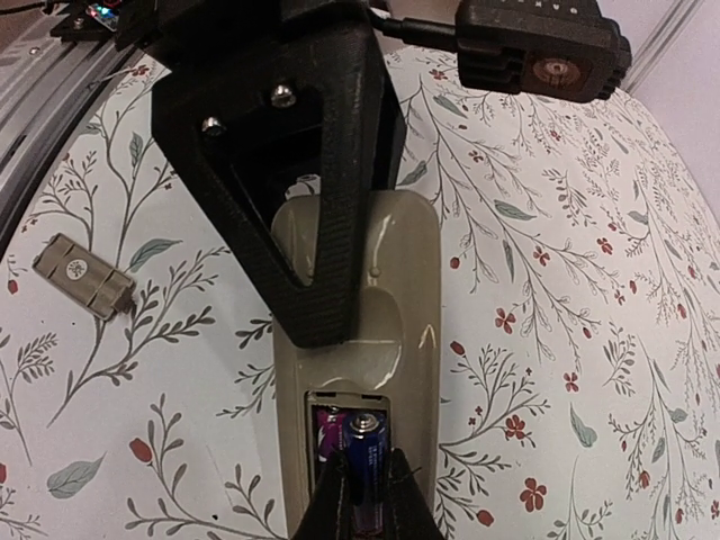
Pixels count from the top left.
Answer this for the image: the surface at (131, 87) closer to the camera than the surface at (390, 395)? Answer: no
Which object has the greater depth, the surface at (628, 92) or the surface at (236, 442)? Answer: The surface at (628, 92) is farther.
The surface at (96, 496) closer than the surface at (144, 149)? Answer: yes
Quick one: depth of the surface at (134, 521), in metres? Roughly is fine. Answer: Close to 0.11 m.
